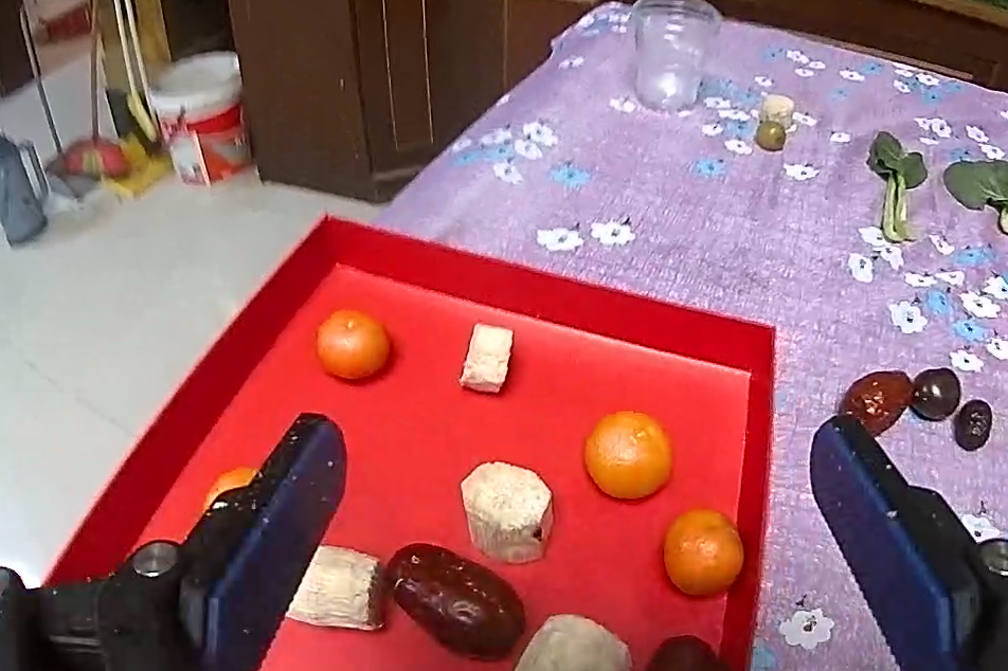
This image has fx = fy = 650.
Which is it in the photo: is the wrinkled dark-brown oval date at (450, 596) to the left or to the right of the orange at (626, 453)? left
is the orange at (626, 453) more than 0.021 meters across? yep
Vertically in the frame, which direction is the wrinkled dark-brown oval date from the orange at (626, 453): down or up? down
